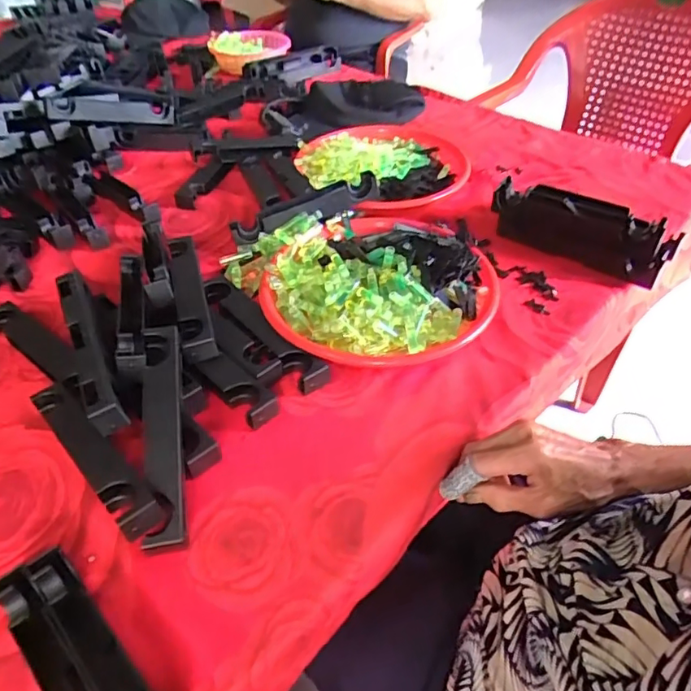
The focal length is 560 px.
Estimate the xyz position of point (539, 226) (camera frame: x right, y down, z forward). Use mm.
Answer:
(250, -154, 720)

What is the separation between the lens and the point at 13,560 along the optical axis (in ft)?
1.398

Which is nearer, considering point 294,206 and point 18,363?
point 18,363

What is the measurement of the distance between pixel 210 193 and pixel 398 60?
3.845 ft

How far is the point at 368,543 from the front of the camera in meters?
0.427

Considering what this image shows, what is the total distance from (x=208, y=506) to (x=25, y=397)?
0.744 ft

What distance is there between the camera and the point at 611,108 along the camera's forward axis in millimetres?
1293

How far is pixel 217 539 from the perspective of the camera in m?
0.430

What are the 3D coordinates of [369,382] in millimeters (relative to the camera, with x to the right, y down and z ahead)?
(23, 36, 546)

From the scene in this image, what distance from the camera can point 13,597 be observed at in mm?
384

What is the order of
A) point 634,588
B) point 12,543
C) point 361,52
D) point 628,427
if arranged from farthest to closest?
point 361,52 → point 628,427 → point 12,543 → point 634,588

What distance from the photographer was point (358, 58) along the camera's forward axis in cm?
169.8

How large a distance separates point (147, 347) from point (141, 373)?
0.095 feet

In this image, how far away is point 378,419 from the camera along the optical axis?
1.693ft

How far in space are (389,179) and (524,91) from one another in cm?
66.2

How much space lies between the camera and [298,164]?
33.35 inches

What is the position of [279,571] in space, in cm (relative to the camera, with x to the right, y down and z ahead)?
(-4.9, 16.6, 41.1)

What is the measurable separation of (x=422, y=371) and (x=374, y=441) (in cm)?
9.5

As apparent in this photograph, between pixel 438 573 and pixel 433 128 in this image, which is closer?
pixel 438 573

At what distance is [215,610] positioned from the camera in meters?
0.389

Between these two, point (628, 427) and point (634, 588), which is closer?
point (634, 588)

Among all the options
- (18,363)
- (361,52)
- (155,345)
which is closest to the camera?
(155,345)

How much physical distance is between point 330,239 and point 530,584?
18.27 inches
